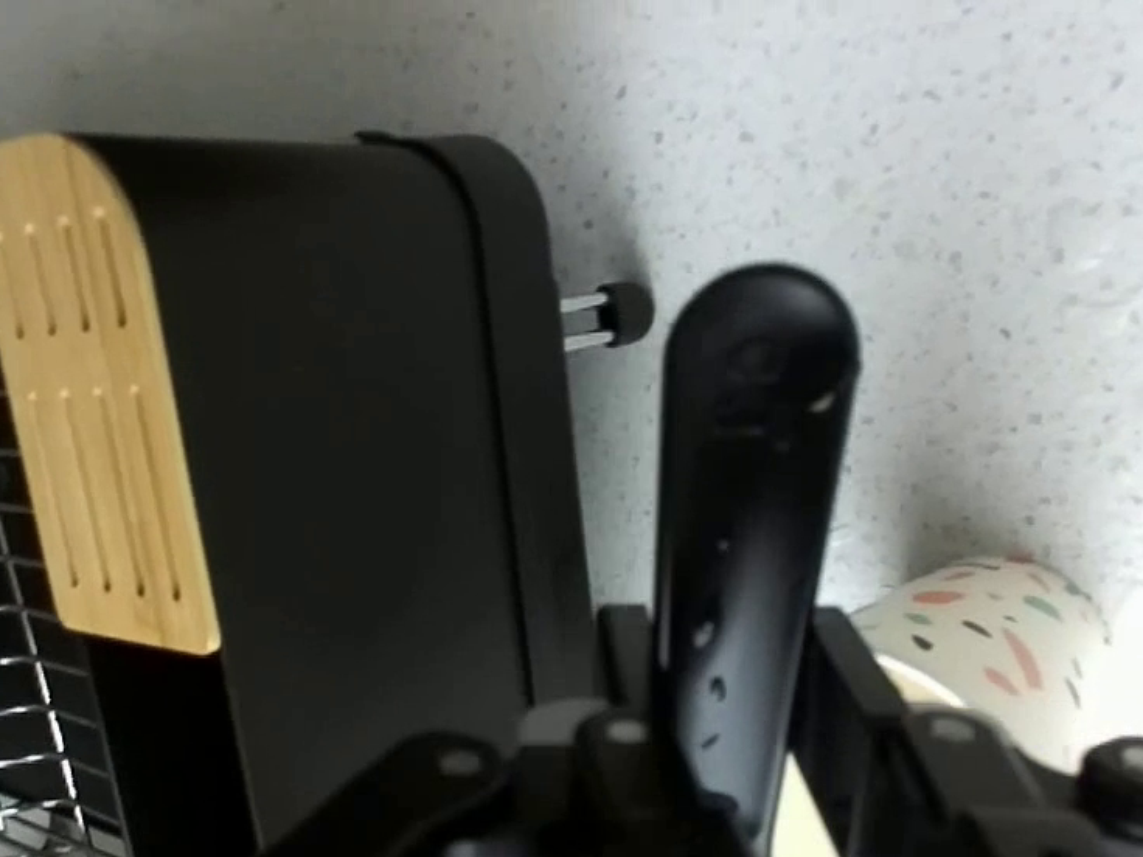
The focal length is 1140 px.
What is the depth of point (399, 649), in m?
0.290
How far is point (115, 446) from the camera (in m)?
0.245
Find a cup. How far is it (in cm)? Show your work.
Location: (990, 634)
Edge pixels: (890, 593), (1092, 688)
Size in the image = √((1092 - 890)² + (688 - 593)²) = 223 px
Real size ≈ 5.4 cm
Depth = focal length × real size / size in the image = 1140 × 5.4 / 223 = 27.6 cm
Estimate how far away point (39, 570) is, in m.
0.509
